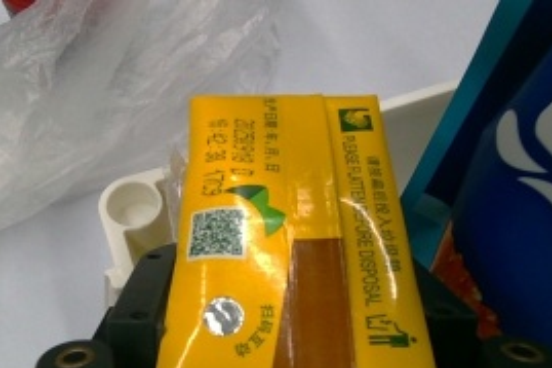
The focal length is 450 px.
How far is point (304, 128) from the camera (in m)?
0.083
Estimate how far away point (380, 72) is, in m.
0.277
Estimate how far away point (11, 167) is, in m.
0.184
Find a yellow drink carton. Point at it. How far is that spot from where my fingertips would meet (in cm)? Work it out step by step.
Where the fingertips would meet: at (270, 273), depth ≈ 11.2 cm
Yellow drink carton: at (298, 366), depth ≈ 6.4 cm
Ahead = object depth - fingertip depth = 6.4 - 11.2 = -4.8 cm
Right of the fingertips ≈ 0.0 cm
Down from the fingertips ≈ 1.1 cm
Straight-line distance = √(ahead² + right² + down²) = √((-4.8)² + 0.0² + 1.1²) = 4.9 cm
